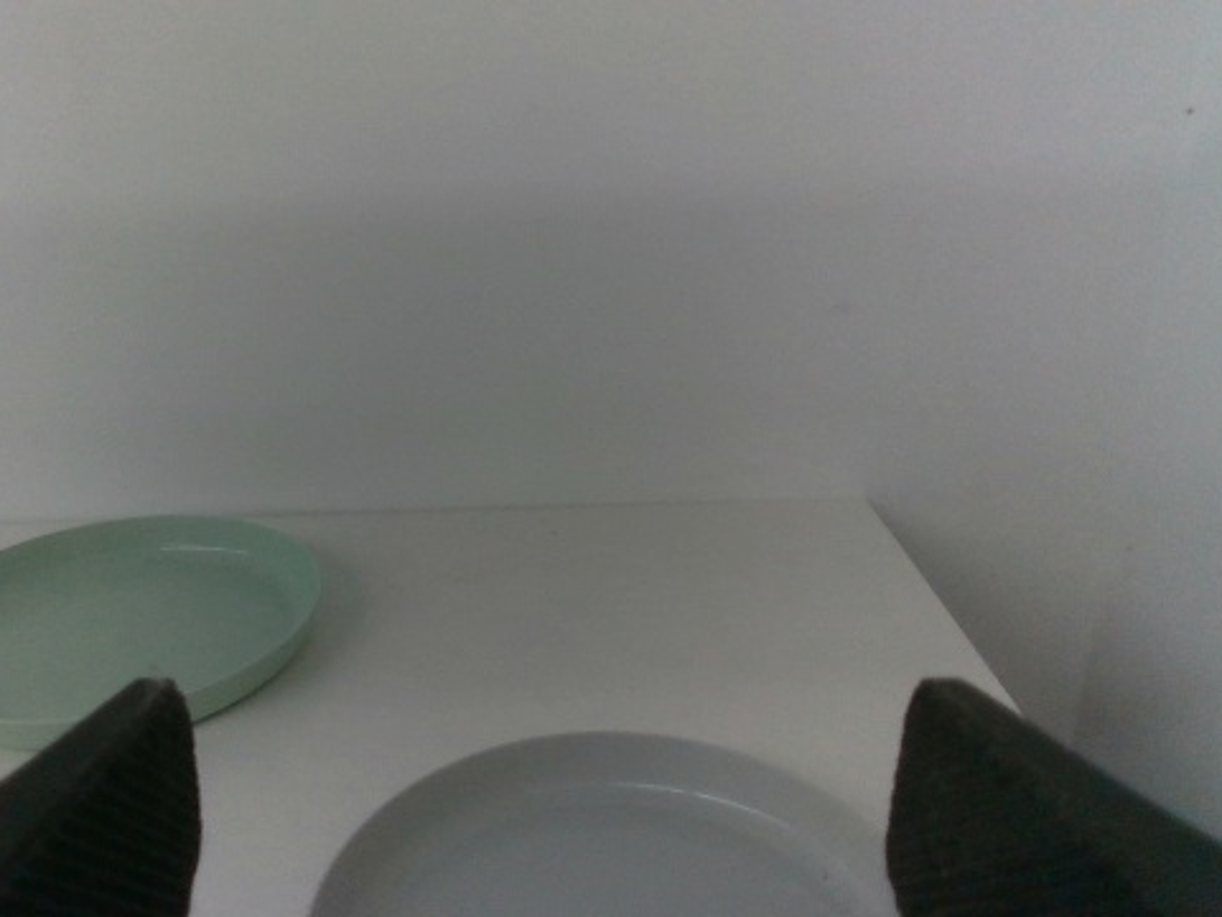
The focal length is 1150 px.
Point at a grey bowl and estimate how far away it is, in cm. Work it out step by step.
Location: (599, 829)
Opposite edges: (365, 824), (869, 824)
Span in the image = 869 - 365 = 504 px
Real span ≈ 17.0 cm
Depth = focal length × real span / span in the image = 1150 × 17.0 / 504 = 38.8 cm
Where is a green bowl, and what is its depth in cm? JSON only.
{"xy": [108, 625], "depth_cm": 53.0}
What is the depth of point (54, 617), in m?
0.538
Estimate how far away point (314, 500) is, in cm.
66.6
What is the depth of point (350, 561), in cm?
59.6
